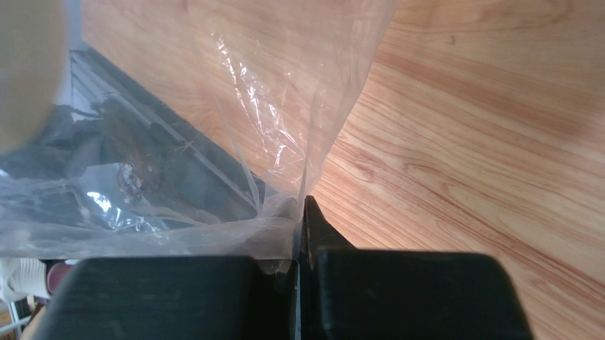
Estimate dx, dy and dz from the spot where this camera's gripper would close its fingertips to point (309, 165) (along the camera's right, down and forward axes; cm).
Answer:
(0.9, -2.0, 8.2)

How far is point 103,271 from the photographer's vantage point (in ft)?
0.11

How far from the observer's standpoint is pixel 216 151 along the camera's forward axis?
30.9cm

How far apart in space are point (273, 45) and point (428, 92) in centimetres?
13.0

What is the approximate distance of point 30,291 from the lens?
0.66 metres

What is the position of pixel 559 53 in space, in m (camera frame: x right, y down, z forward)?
(0.112, -0.050, 0.129)

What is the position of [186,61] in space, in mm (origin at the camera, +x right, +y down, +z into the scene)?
(-120, -116, 326)

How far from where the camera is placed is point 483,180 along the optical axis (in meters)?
0.16

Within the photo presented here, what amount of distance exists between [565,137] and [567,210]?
0.03 m

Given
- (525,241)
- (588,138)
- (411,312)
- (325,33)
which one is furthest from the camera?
(325,33)

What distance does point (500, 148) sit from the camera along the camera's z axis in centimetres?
14.9

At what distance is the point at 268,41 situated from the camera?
243 mm

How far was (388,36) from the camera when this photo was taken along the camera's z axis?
177 mm

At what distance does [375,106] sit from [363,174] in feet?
0.15

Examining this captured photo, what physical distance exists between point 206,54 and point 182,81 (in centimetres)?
5.7

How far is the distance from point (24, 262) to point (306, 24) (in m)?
0.83

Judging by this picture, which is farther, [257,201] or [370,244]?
[257,201]

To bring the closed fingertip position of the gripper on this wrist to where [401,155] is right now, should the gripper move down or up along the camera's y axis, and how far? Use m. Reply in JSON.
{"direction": "up", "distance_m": 0.025}

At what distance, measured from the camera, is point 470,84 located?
0.504 feet

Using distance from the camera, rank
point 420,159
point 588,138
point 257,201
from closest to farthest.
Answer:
point 588,138 < point 420,159 < point 257,201

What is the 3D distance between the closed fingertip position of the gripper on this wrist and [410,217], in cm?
8.0

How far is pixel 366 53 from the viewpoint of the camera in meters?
0.19

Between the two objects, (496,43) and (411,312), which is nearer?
(411,312)

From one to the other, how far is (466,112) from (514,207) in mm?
53

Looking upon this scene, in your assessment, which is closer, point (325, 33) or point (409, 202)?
point (409, 202)

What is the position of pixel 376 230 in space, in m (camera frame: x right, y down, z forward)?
(0.052, 0.041, 0.203)

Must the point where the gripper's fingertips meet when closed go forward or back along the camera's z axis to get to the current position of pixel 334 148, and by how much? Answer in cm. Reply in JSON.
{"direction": "forward", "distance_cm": 6.7}
